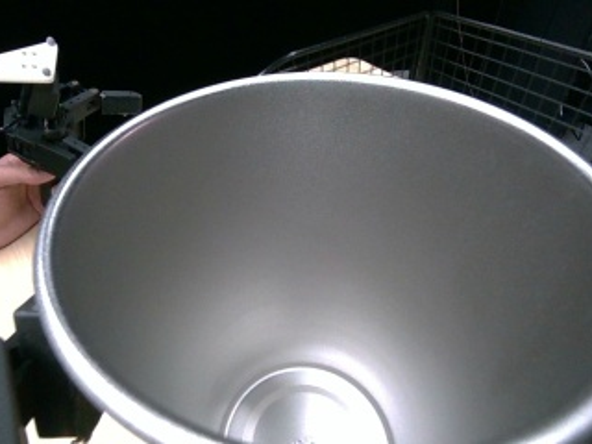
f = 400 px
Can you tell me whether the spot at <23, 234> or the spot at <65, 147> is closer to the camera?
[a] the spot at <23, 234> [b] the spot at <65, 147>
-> [b]
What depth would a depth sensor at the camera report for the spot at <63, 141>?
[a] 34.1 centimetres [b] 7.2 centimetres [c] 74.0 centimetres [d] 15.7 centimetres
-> [a]
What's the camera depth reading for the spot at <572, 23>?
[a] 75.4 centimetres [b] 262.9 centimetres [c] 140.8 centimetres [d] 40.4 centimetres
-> [c]
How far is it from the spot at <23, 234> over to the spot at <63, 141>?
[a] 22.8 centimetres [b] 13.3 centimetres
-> [b]
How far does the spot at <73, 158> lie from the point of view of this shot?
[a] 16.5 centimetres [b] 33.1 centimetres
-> [b]
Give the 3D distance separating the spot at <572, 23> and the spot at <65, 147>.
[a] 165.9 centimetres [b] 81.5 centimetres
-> [a]
